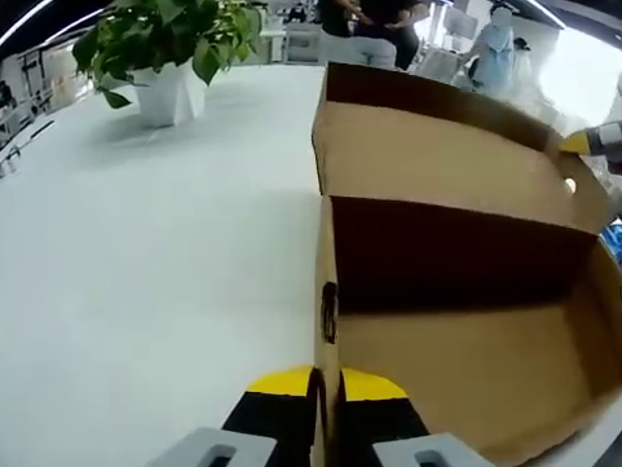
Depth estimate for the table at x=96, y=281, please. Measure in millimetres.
~201 mm

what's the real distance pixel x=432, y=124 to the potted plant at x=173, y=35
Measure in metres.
~0.379 m

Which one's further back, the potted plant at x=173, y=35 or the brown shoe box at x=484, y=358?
the potted plant

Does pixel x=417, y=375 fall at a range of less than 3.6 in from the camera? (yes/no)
no

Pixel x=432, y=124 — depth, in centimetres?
~22.6 cm

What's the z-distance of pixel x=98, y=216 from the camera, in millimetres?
~262 mm

